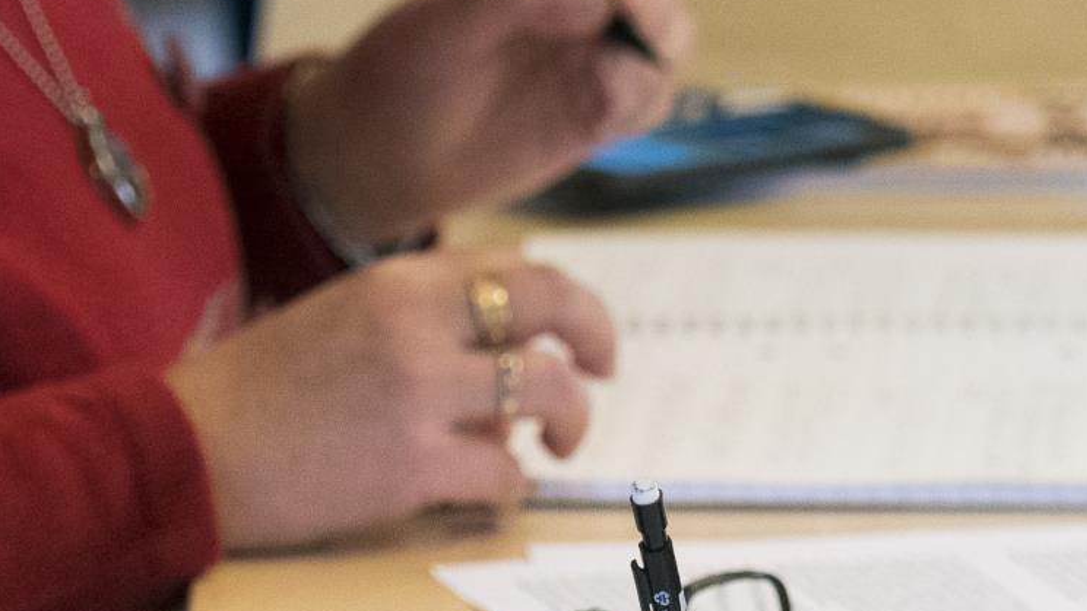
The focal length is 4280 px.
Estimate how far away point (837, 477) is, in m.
1.241
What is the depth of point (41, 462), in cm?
119.1
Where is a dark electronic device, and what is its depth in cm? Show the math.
Location: (716, 152)
Edges: (529, 202), (903, 127)
Size in the image = √((903 - 529)² + (202 - 127)²) = 381 px
Physical size ≈ 13.6 cm
Depth = focal length × physical size / size in the image = 4280 × 13.6 / 381 = 152.8 cm
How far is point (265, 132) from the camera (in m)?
1.515
